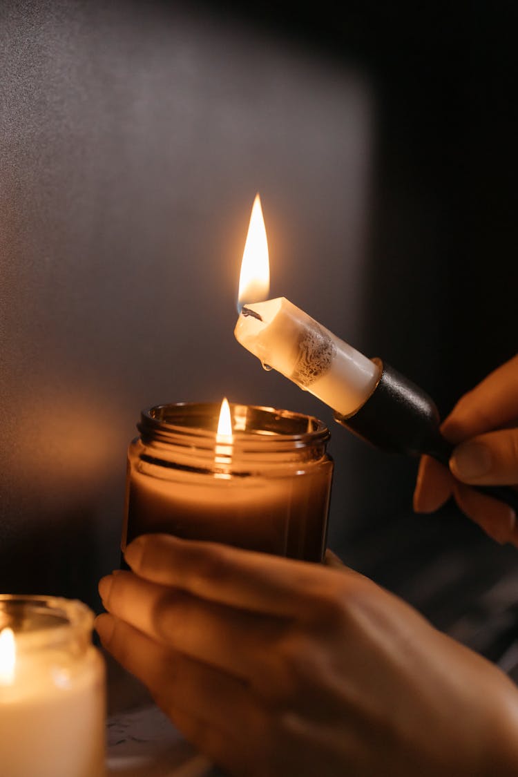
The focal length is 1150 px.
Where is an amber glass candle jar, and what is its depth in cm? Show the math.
Pixel: (231, 479)
Opposite edges: (128, 465), (330, 490)
Size in the image = √((330 - 128)² + (490 - 465)²) = 204 px
Real size ≈ 6.9 cm
Distance from the camera = focal length × real size / size in the image = 1150 × 6.9 / 204 = 38.9 cm
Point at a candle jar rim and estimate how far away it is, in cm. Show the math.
Pixel: (243, 423)
Opposite edges: (141, 418), (329, 429)
Size in the image = √((329 - 141)² + (429 - 418)²) = 188 px
Real size ≈ 7.1 cm
Distance from the camera = focal length × real size / size in the image = 1150 × 7.1 / 188 = 43.4 cm
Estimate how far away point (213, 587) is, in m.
0.342
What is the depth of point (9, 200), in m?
0.401
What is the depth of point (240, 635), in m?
0.342
